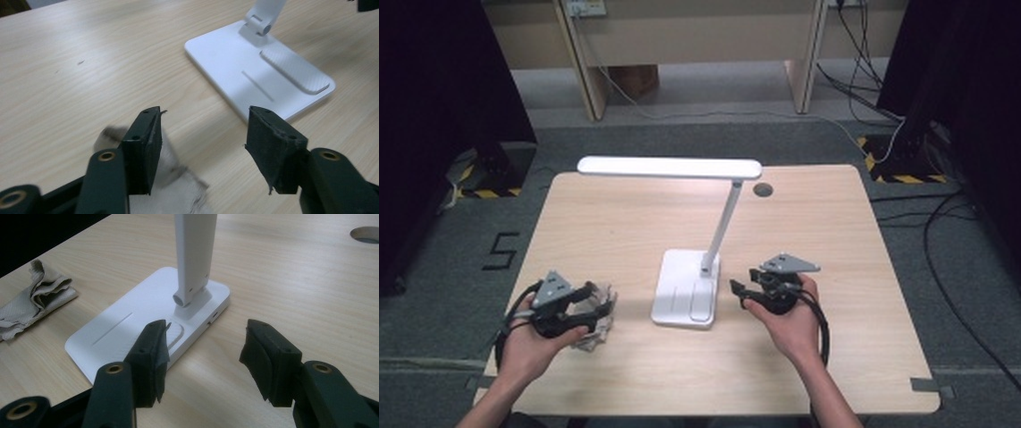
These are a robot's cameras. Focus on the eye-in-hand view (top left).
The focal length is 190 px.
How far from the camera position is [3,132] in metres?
0.206

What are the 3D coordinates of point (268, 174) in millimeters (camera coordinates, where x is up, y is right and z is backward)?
(-28, 33, -81)

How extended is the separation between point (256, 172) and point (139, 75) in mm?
183

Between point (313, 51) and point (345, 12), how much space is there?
0.515 ft

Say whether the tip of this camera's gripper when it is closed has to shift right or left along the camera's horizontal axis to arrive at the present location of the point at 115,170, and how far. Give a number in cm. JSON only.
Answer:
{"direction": "left", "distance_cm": 3.4}

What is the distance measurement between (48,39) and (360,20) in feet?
1.761

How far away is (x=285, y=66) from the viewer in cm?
24.2

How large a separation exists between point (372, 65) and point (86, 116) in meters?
0.392

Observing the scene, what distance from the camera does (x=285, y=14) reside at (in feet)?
1.174

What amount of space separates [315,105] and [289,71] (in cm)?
5.1

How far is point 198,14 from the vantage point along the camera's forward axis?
355 millimetres

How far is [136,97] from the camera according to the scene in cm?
23.7

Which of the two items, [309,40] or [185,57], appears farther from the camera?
[309,40]

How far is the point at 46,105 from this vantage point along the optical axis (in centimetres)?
22.8

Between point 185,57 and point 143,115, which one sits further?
point 185,57

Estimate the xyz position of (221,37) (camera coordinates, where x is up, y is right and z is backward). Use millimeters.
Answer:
(104, 48, -286)

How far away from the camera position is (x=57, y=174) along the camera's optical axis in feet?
0.594

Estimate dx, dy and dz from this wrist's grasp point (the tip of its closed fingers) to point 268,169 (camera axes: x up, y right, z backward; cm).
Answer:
(-1.9, 2.4, 3.2)

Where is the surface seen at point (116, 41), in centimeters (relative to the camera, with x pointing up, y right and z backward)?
(10.4, -11.4, -30.3)

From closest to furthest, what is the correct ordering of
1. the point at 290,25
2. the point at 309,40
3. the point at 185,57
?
the point at 185,57, the point at 309,40, the point at 290,25

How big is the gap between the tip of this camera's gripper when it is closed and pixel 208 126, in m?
0.101

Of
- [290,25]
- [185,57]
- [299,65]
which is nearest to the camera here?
[299,65]

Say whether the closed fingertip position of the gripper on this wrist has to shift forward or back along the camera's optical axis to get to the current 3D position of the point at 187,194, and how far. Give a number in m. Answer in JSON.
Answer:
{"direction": "forward", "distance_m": 0.058}

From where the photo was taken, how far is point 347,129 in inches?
8.39

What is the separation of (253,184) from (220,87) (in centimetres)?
11.1

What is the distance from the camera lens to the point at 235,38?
28.5cm

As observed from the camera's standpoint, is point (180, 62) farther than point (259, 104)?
Yes
